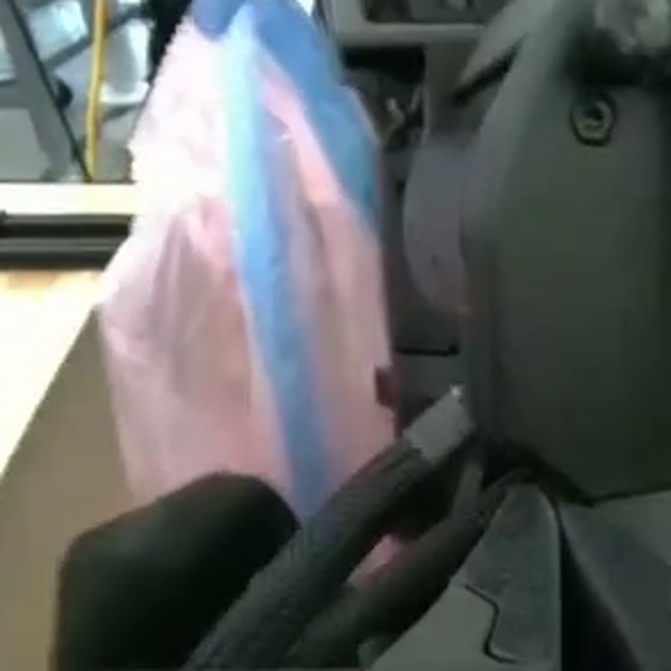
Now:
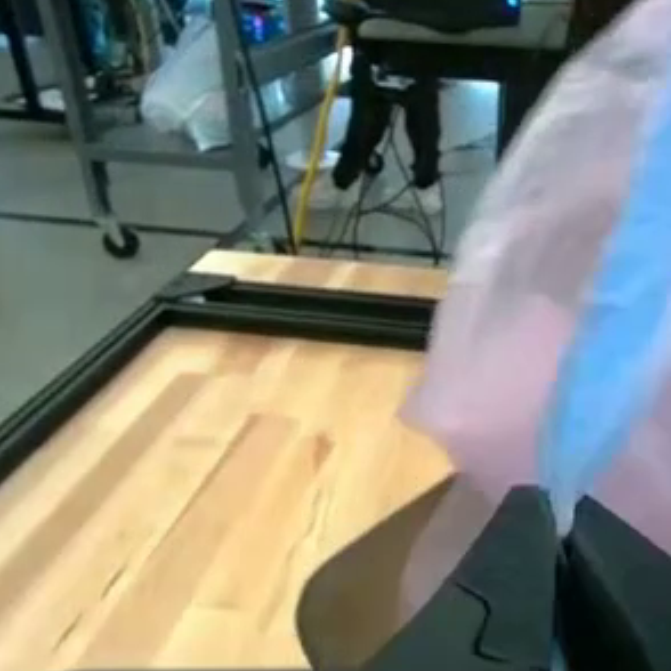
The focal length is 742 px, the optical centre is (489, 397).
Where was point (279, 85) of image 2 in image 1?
[64, 6]
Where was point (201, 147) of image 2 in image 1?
out of view
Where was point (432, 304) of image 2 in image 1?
hidden
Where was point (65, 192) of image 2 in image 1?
out of view
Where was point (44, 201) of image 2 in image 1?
out of view
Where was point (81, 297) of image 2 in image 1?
out of view
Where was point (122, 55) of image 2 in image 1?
out of view
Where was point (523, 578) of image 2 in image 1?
on the gripper
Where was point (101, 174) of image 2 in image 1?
out of view
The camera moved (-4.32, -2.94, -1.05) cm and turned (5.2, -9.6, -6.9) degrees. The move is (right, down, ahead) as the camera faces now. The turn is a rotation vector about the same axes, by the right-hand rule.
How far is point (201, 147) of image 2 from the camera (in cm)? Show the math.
Match in image 1: out of view, so can't triangulate
Depth by eye ≈ 254.0 cm
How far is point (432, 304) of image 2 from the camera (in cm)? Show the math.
Match in image 1: hidden, so can't triangulate
Depth by eye ≈ 74.9 cm
